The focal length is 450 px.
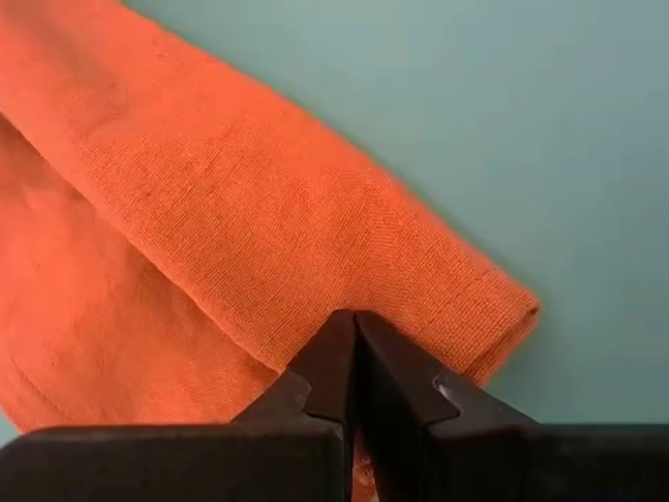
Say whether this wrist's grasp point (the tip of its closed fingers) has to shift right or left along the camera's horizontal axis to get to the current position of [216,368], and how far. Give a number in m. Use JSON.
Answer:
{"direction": "left", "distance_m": 0.036}

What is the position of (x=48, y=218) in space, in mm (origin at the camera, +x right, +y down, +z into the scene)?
(-89, -10, 135)

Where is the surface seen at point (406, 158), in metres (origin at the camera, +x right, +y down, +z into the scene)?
(0.018, -0.023, 0.113)

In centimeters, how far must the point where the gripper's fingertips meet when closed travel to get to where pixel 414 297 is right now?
1.8

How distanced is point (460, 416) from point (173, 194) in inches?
3.43

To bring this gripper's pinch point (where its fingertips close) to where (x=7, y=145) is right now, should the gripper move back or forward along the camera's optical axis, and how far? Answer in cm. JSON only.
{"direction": "forward", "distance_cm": 3.0}

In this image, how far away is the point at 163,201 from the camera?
0.374ft

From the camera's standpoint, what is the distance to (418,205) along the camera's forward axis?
10.5 centimetres

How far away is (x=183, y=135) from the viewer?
116 millimetres

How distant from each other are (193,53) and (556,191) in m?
0.099

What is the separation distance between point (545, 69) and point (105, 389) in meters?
0.143

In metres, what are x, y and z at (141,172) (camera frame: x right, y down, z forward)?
(-0.051, -0.021, 0.116)

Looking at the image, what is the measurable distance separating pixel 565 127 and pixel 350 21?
2.33 inches

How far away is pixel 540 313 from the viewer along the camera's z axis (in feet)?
0.346

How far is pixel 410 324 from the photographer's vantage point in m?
0.102

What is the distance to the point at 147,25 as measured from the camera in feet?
0.405

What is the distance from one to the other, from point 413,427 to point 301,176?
0.217ft

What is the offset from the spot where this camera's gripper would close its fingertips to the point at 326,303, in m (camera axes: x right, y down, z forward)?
(-0.006, -0.007, -0.002)

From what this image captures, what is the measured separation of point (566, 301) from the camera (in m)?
0.104

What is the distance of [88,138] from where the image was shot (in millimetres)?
120

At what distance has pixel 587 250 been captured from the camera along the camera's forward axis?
103mm
